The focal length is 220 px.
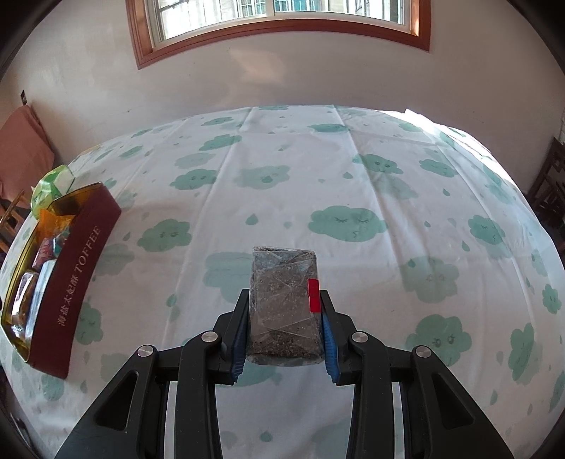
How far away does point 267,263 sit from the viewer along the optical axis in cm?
11.4

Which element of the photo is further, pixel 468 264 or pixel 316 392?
pixel 468 264

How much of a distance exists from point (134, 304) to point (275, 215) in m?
0.155

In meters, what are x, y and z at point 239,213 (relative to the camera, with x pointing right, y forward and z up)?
(-0.042, 0.207, 0.025)

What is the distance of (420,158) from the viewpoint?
0.262 m

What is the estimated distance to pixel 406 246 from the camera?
0.558 ft

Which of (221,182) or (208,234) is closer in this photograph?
(208,234)

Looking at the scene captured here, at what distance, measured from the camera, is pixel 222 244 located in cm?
18.4

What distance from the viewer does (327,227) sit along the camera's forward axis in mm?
188

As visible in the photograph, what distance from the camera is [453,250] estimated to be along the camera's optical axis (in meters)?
0.162

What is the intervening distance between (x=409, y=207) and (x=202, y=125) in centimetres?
40.0

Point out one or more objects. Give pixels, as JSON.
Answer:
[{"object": "tin", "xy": [78, 275]}]

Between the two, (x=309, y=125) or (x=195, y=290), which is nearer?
(x=195, y=290)

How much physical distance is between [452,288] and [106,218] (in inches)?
14.53

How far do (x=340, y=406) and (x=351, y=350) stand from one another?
67 millimetres

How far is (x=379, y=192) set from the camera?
0.702ft

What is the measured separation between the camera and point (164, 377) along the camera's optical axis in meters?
0.061

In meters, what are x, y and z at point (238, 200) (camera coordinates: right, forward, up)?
(-0.046, 0.218, 0.040)
